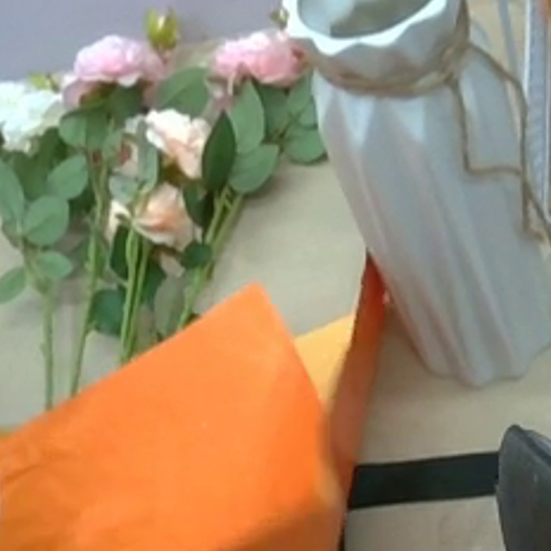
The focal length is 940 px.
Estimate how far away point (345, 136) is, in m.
0.373
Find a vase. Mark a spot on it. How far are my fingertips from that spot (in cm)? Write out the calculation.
Where the fingertips would meet: pixel (242, 450), depth ≈ 14.9 cm
Vase: pixel (419, 119), depth ≈ 35.5 cm
Forward = object depth − fingertip depth = 35.5 − 14.9 = 20.6 cm
Right of the fingertips ≈ 6.5 cm
Down from the fingertips ≈ -10.1 cm
Total distance = √(forward² + right² + down²) = √(20.6² + 6.5² + (-10.1)²) = 23.8 cm
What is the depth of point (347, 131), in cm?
36.9
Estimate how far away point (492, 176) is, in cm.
38.8
